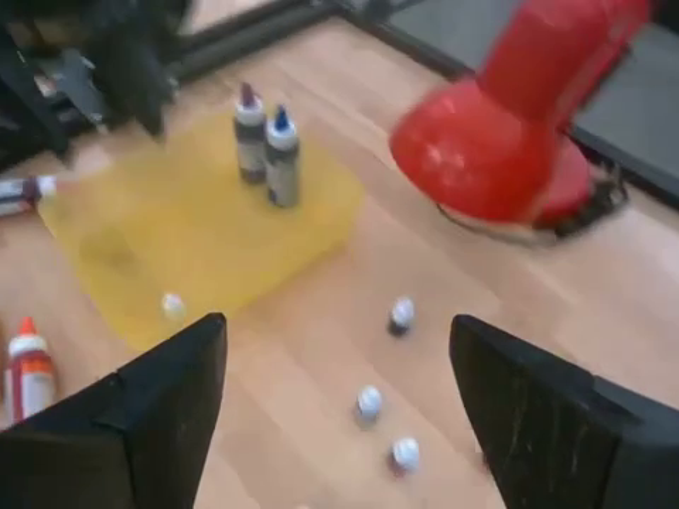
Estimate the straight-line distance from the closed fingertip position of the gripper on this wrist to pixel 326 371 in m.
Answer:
0.299

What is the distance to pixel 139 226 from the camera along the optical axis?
0.470 meters

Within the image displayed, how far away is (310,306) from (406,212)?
155 mm

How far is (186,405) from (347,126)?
541mm

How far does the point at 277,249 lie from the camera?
466mm

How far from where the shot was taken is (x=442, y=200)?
0.305 metres

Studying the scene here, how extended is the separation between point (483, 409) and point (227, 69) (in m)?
0.640

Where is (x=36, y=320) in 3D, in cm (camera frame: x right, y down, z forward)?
(-28.1, 6.1, 40.2)

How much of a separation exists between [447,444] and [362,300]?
0.467 ft

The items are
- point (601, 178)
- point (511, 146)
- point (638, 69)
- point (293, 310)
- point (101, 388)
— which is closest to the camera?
point (101, 388)

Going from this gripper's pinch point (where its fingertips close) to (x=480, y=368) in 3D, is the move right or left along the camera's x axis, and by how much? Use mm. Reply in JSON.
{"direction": "right", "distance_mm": 27}

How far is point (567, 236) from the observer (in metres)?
0.498

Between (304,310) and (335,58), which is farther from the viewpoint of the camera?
(335,58)

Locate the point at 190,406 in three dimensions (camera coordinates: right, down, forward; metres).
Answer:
(-0.025, 0.026, 0.075)

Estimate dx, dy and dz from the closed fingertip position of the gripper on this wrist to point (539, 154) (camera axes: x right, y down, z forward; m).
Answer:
(0.125, -0.081, 0.192)

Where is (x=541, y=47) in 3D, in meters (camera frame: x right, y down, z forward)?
(0.112, -0.116, 0.264)

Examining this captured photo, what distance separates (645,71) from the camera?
7.284 feet

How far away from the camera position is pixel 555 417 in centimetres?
7.5

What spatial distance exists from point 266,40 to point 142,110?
18.49 inches

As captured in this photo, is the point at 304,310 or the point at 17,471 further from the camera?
the point at 304,310

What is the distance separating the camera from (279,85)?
0.622m

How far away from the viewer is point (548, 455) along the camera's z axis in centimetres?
7.7

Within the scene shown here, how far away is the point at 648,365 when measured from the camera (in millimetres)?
420

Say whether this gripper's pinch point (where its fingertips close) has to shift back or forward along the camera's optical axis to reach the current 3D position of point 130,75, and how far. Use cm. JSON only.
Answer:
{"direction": "forward", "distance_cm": 15.0}

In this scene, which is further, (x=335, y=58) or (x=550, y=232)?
(x=335, y=58)

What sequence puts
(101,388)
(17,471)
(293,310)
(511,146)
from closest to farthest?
(17,471) < (101,388) < (511,146) < (293,310)

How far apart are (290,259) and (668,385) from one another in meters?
0.349
